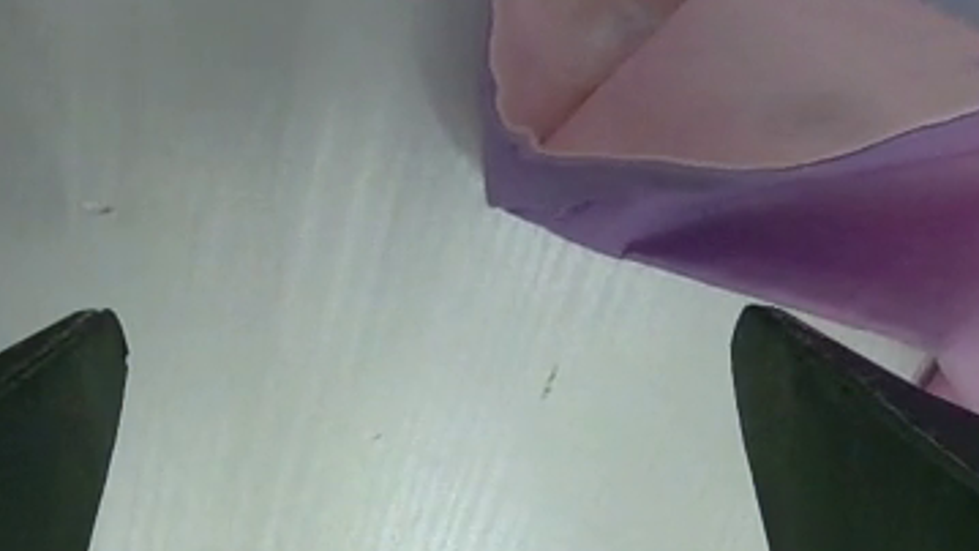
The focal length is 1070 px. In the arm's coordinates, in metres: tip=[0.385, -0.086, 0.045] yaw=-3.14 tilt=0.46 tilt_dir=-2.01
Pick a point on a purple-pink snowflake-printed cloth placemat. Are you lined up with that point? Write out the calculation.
Purple-pink snowflake-printed cloth placemat: at (884, 36)
Going straight down, the gripper lands at: (396, 260)
Error right in the picture ≈ 0.072 m
Error up in the picture ≈ 0.034 m
Picture right, in the arm's axes = (cos(yaw), sin(yaw)) = (cos(-3.14), sin(-3.14)) = (-1.000, -0.002)
Picture up, in the arm's axes = (-sin(yaw), cos(yaw)) = (0.002, -1.000)
Move = error right × picture right + error up × picture up = 0.072 × (-1.000, -0.002) + 0.034 × (0.002, -1.000) = (-0.072, -0.034) m
New position = tip + move = (0.385, -0.086) + (-0.072, -0.034) = (0.313, -0.120) m
Length of the move = √((-0.072)² + (-0.034)²) = 0.080 m
Lined up (within 0.02 m)? 0.080 ≥ 0.02, so no
